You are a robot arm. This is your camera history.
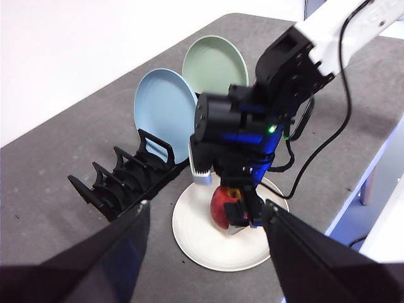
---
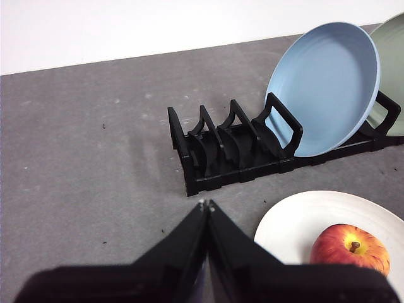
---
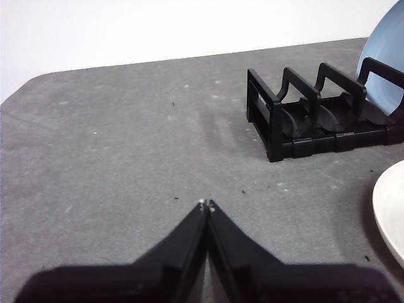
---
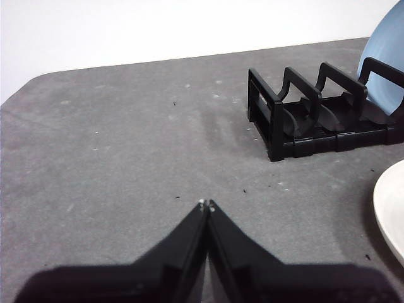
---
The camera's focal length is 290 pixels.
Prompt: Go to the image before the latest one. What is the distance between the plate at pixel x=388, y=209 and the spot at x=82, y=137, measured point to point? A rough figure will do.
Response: around 15 inches

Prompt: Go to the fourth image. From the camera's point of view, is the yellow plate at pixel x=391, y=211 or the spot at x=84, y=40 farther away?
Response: the spot at x=84, y=40

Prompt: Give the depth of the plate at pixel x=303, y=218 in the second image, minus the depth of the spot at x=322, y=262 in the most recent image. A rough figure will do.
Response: 5 inches

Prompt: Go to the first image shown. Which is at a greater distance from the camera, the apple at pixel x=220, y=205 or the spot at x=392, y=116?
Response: the spot at x=392, y=116

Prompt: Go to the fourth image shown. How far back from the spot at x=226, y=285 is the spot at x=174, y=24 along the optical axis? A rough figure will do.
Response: around 24 inches

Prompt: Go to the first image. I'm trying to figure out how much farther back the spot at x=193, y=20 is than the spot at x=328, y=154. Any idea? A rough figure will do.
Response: around 20 inches

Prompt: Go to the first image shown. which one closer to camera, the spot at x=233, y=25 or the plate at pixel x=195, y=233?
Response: the plate at pixel x=195, y=233

